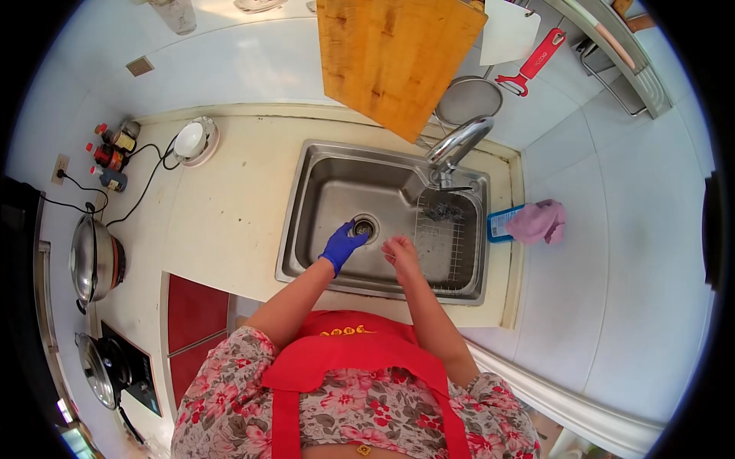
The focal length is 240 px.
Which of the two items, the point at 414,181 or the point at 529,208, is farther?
the point at 414,181

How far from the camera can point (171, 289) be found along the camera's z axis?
1328 mm

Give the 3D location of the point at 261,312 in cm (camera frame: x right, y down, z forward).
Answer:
(-17.6, 14.3, 37.6)

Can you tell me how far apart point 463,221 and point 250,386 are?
74.9 centimetres

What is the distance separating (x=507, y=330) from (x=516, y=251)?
0.252 metres

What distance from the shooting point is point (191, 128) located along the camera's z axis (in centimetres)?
59.0

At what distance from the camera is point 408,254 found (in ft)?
1.680

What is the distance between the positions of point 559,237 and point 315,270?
0.578 metres

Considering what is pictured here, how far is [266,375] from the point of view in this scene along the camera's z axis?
0.222 meters

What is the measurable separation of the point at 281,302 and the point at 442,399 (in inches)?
11.82

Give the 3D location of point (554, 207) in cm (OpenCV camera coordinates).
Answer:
(46.8, -6.0, 42.6)

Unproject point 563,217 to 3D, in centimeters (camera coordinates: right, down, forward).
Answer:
(48.3, -3.4, 40.7)

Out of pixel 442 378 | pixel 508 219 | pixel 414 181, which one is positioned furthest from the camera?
pixel 414 181

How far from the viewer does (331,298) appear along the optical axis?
23.85 inches

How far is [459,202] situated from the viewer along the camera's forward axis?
29.67 inches

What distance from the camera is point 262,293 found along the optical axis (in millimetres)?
607

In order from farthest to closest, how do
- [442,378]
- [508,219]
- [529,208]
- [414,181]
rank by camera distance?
[414,181] → [508,219] → [529,208] → [442,378]

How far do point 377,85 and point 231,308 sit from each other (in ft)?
4.445

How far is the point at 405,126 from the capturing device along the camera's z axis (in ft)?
1.369

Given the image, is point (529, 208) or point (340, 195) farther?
point (340, 195)

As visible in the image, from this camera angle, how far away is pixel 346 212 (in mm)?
876

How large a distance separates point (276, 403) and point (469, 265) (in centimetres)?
67.1
